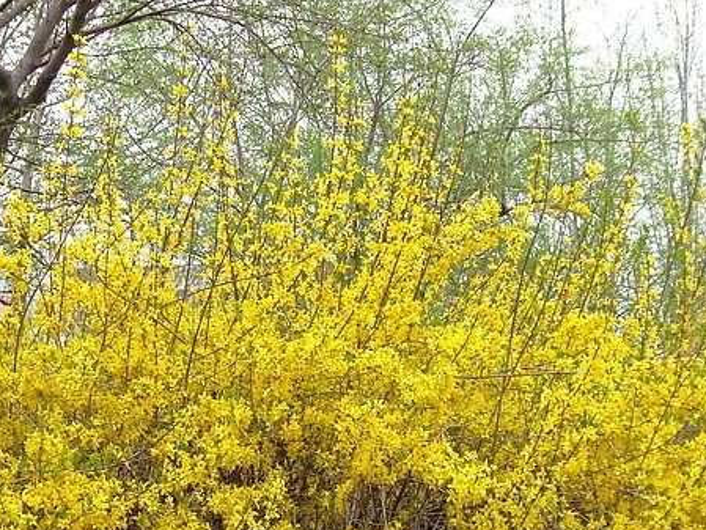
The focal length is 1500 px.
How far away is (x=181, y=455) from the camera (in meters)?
3.89

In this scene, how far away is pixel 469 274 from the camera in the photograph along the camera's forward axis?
218 inches

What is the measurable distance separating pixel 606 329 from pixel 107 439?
149 cm

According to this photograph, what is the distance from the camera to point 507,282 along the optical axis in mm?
5379

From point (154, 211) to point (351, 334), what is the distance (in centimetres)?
82

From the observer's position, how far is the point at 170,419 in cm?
425

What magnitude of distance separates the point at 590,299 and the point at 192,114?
1.85 meters

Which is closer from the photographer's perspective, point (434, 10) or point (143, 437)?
point (143, 437)

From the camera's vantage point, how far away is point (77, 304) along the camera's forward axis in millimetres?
4437

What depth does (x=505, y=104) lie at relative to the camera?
1371cm

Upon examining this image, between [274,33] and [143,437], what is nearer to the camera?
[143,437]

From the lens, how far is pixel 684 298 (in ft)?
19.8

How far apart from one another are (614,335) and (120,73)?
17.3ft

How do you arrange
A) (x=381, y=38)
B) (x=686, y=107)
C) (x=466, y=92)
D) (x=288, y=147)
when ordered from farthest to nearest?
(x=686, y=107) → (x=466, y=92) → (x=381, y=38) → (x=288, y=147)

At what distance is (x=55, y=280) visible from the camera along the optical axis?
4495 millimetres

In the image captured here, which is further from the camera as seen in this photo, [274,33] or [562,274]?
[274,33]

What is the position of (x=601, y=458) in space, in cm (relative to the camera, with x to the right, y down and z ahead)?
(70, 55, 434)

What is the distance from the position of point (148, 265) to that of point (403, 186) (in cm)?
87

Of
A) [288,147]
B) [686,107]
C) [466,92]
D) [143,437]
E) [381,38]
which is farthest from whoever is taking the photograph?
[686,107]

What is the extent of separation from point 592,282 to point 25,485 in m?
1.87

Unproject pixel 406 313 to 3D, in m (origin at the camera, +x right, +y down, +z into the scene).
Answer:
(0.15, 0.14, 4.35)

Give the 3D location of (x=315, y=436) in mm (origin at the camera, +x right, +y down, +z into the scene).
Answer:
(-108, 486, 4281)

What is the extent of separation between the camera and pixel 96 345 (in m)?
4.33
